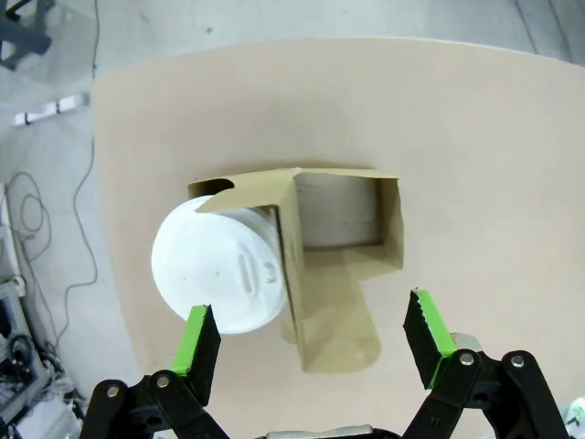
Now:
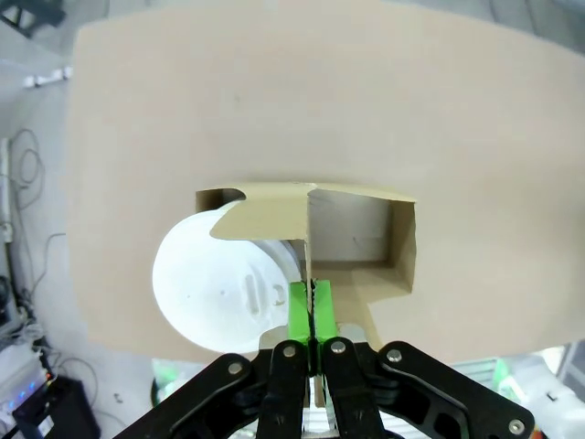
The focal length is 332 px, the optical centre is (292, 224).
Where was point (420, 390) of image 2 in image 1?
on the gripper
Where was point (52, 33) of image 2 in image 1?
[37, 62]
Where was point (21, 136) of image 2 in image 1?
[18, 180]
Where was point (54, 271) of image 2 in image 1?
[77, 323]
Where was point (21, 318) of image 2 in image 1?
[48, 373]
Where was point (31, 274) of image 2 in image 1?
[52, 327]
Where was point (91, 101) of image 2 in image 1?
[141, 189]
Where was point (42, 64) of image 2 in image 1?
[30, 98]
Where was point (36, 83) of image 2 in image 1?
[26, 121]
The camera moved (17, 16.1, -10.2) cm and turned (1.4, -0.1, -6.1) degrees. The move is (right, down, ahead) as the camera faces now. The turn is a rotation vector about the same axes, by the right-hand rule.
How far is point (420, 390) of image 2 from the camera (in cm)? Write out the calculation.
In image 1: it moves with the camera, so can't triangulate
Depth ≈ 8.7 cm
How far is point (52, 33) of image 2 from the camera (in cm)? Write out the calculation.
In image 1: (37, 62)
Lens distortion: too large to triangulate
Depth ≈ 130.8 cm
